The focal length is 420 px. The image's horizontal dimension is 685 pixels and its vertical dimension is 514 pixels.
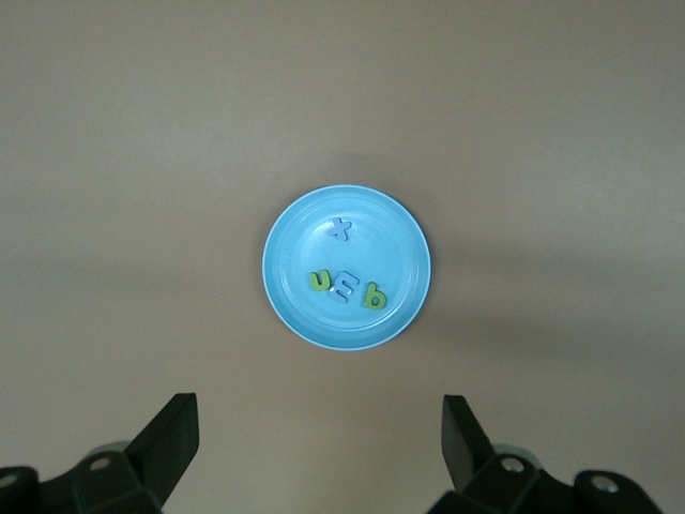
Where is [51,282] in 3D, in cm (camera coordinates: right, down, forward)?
(-39.1, 2.7, 54.6)

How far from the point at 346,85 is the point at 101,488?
472 mm

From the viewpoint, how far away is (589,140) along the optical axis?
1.565 feet

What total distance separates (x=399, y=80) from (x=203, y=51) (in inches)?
9.25

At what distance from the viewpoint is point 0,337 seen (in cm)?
56.3

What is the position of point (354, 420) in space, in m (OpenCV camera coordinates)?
(0.012, 0.210, 0.549)

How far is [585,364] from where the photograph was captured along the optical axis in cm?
51.6

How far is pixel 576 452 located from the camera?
53.5cm

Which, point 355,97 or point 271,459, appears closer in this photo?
point 355,97

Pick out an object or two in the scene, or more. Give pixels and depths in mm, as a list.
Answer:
- blue plate (396, 246): 505 mm

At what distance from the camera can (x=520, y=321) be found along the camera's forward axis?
0.514 meters

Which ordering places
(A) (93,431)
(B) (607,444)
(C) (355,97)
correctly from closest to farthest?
(C) (355,97) → (B) (607,444) → (A) (93,431)

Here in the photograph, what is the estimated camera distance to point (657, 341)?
0.506 m

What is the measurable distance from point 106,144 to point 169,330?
0.816 feet

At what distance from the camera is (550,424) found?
531 millimetres

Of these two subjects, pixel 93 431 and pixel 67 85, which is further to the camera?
pixel 93 431

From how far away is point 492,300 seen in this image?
51.2cm

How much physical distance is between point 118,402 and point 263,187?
0.360 m
